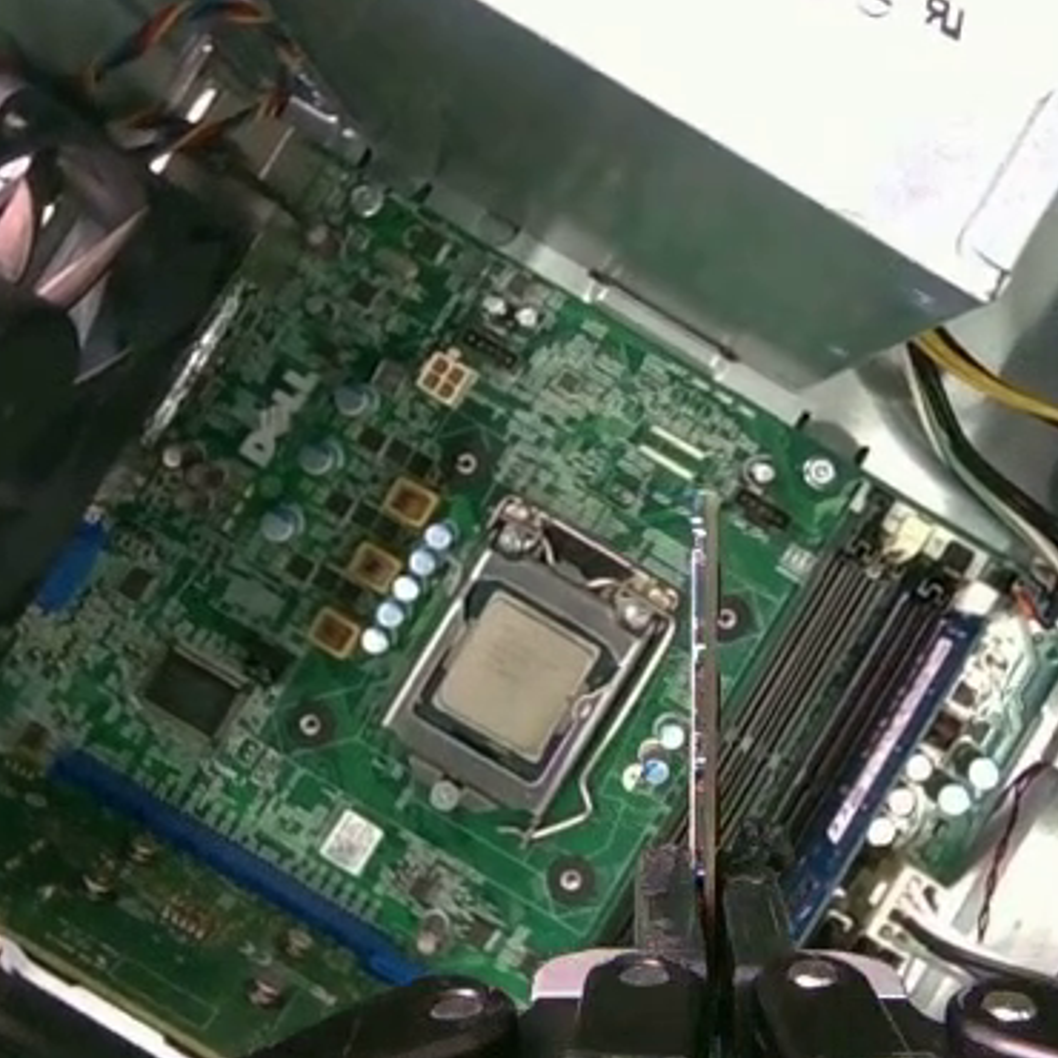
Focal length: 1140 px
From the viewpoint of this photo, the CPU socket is 28 cm away.
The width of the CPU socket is 5 cm.
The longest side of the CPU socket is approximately 7 cm.
